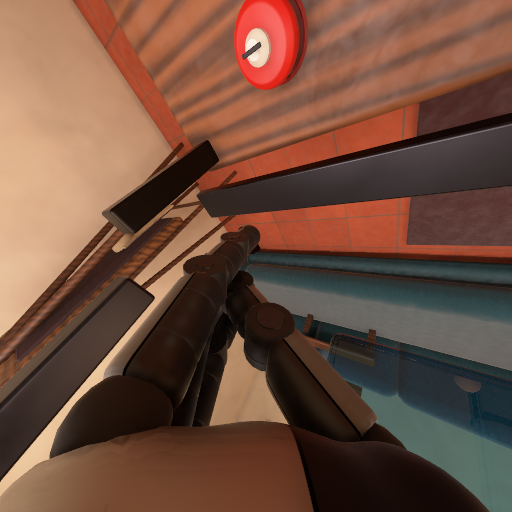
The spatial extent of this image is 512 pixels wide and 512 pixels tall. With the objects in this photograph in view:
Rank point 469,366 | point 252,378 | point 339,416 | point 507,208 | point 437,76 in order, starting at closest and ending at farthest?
1. point 339,416
2. point 437,76
3. point 507,208
4. point 469,366
5. point 252,378

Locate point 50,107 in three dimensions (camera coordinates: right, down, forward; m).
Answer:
(-1.165, -0.842, 1.071)

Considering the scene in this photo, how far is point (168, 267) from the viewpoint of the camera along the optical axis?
3.899 ft

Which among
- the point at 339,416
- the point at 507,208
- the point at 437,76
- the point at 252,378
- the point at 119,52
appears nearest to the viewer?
the point at 339,416

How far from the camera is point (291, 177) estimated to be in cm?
39.7

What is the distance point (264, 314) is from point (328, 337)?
6.590 ft

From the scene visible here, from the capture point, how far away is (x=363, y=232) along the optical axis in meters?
1.399

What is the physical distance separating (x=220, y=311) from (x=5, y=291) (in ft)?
5.085

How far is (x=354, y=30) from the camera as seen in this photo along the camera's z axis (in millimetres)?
246

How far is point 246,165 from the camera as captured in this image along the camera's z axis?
4.669 ft

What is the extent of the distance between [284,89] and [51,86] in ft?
5.151

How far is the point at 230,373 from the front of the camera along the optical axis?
238.4cm

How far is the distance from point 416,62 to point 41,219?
1.640m

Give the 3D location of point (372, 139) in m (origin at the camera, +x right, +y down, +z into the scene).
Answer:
(0.598, -0.598, 0.970)

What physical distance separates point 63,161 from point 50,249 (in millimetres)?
527

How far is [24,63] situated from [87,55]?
0.349 m

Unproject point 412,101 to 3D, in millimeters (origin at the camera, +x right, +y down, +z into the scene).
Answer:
(225, -222, 272)

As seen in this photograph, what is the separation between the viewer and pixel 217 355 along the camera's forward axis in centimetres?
9.3

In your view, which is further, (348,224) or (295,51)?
(348,224)

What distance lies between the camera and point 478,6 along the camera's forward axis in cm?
19.9

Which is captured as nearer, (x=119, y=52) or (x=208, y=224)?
(x=119, y=52)

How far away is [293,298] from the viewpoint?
1.823m

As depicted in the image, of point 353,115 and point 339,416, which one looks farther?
point 353,115
